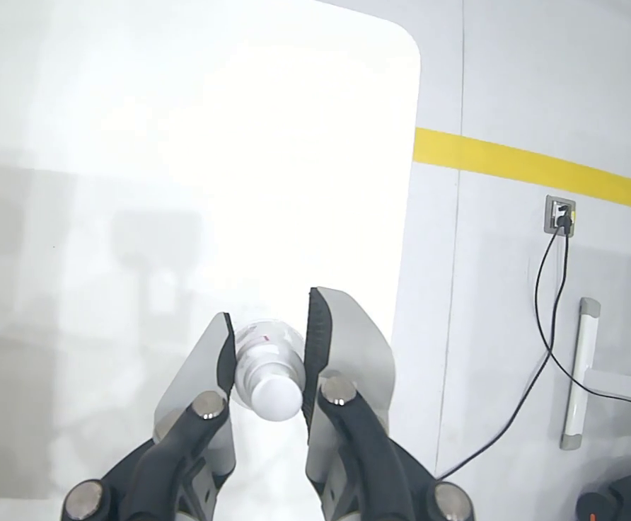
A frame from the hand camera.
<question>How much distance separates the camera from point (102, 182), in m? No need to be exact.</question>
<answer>0.23 m</answer>
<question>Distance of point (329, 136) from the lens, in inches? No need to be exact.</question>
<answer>11 in</answer>
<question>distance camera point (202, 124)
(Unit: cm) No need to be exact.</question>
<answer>25 cm</answer>
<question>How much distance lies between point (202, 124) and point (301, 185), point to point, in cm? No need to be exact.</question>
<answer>8 cm</answer>
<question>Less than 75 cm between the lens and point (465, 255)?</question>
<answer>no</answer>
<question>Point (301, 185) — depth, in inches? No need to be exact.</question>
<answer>10 in</answer>
